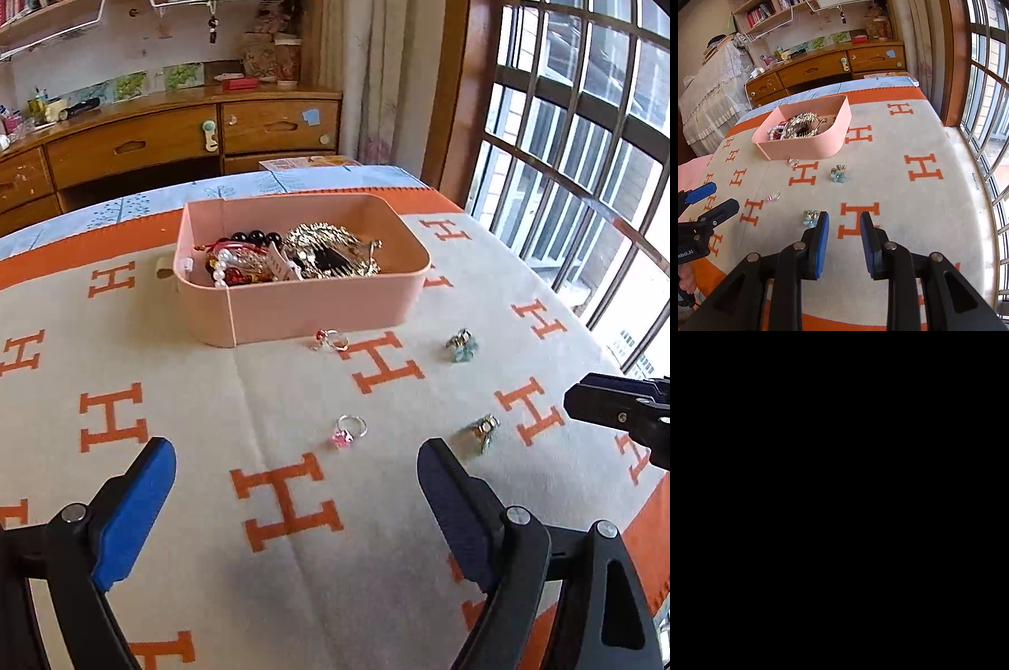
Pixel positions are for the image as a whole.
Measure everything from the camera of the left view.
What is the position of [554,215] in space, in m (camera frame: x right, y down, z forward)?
(0.960, -0.516, 1.219)

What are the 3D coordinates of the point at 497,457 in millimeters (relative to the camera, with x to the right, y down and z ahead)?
(99, 71, 184)

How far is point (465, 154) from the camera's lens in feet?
2.485

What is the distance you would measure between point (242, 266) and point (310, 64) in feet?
3.617

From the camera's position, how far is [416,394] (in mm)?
210

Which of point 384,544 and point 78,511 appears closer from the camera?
point 78,511

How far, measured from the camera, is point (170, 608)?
108mm

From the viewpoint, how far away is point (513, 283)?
314 millimetres

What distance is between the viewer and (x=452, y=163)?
0.769 m

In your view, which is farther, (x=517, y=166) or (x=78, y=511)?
(x=517, y=166)

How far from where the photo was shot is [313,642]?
0.355ft

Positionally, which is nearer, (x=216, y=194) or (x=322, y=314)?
(x=322, y=314)

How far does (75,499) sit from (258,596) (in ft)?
0.365

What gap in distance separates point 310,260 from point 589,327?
0.633 metres

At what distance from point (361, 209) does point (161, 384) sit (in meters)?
0.231

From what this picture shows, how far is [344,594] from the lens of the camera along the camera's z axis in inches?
4.96

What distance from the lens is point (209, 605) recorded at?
0.372 ft
